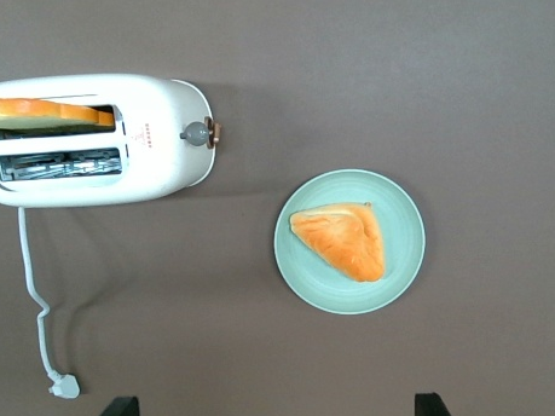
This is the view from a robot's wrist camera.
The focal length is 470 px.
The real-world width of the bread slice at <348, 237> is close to 0.105 m.
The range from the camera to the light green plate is 0.648 m.
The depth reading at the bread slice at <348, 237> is 0.601 m.
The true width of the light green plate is 0.202 m.
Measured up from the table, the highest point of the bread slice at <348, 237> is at 0.043 m.
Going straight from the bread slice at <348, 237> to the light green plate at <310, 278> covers 0.089 m.
